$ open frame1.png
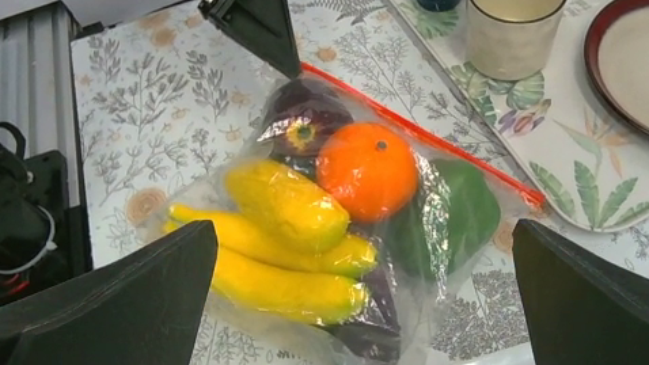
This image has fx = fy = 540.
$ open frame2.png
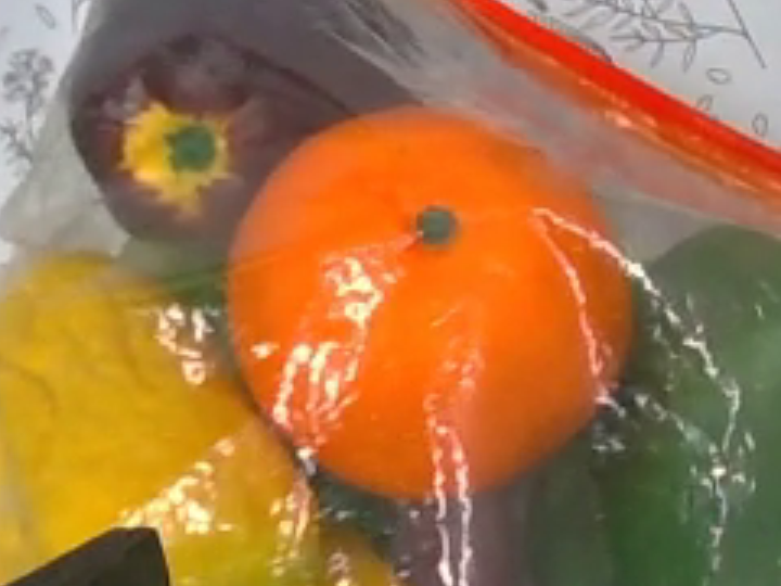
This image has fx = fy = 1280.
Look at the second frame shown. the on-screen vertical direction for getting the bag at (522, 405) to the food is up
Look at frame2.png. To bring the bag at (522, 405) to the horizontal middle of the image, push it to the left.
